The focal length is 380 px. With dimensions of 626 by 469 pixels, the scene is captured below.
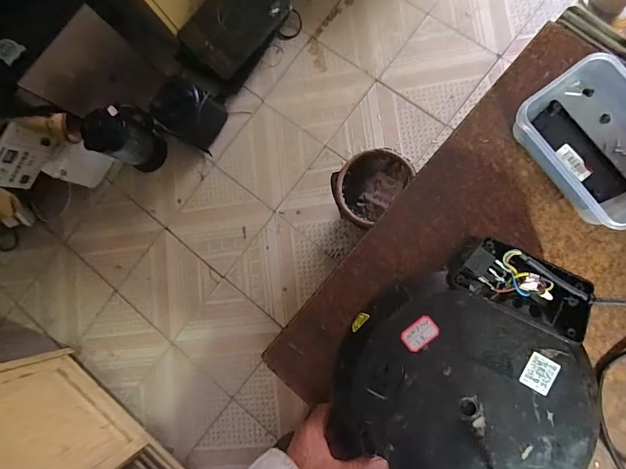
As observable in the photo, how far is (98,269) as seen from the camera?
1.236 metres

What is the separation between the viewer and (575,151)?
1.492ft

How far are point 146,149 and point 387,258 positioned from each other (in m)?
1.015

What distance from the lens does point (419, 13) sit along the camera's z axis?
127.6cm

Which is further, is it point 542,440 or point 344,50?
point 344,50

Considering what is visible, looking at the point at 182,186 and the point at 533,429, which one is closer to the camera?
the point at 533,429

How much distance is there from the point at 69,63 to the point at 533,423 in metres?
1.213

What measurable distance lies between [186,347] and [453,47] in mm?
1321

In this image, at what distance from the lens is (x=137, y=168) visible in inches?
50.06

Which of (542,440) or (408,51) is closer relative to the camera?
(542,440)

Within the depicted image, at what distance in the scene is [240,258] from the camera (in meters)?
1.262

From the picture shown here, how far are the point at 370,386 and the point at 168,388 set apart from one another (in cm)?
104.5

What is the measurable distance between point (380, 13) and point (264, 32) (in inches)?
15.74

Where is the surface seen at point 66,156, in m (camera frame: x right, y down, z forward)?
(-0.711, -0.226, 1.128)

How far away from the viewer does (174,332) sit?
124.3 cm

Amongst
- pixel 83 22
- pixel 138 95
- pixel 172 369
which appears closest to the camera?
pixel 83 22

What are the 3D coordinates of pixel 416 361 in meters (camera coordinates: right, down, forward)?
(0.109, 0.133, 0.393)

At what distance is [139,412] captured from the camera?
123.0 centimetres

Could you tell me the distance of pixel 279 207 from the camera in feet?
4.171

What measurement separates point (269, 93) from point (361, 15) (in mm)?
411

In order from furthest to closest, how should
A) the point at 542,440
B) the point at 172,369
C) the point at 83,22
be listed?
the point at 172,369
the point at 83,22
the point at 542,440

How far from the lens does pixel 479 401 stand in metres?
0.381

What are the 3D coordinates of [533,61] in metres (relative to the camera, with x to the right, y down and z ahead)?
(0.279, -0.219, 0.471)
